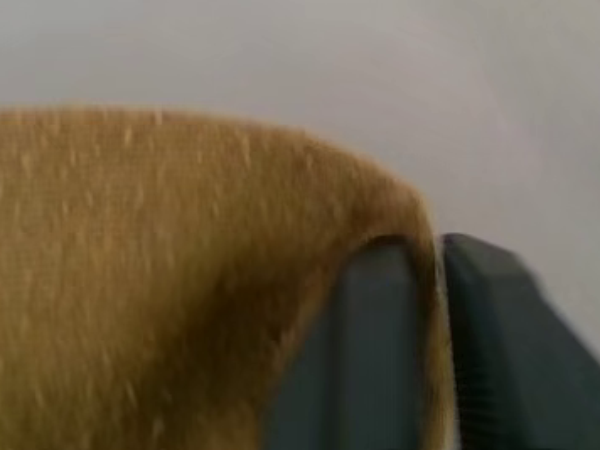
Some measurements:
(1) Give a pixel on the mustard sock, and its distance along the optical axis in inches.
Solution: (75, 309), 3.1 inches
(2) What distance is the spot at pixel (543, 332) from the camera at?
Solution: Approximately 2.8 inches.
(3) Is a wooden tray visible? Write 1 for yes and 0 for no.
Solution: 0
